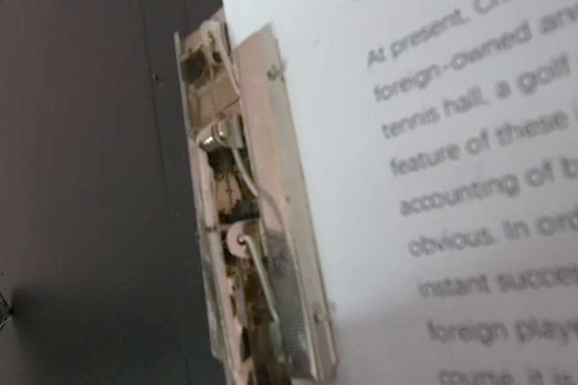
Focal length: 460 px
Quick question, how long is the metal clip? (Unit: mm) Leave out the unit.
81

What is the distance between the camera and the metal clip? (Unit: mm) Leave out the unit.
98

